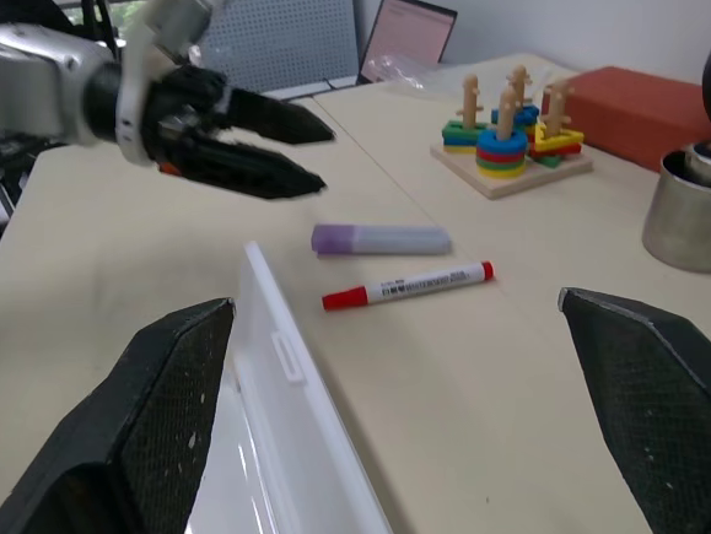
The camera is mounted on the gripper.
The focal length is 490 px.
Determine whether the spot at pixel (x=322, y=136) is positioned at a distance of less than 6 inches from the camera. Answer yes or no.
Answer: No.
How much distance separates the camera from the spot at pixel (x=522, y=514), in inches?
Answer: 8.9
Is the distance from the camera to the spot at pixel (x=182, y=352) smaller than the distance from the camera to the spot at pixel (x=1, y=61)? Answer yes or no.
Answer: Yes.
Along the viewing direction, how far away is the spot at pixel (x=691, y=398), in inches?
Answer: 2.6
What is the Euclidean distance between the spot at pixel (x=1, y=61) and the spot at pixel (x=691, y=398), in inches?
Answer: 12.7
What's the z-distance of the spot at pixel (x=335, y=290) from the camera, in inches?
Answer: 14.6
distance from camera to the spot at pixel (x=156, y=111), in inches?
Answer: 10.4
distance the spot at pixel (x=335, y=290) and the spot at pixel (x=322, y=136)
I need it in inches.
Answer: 4.6
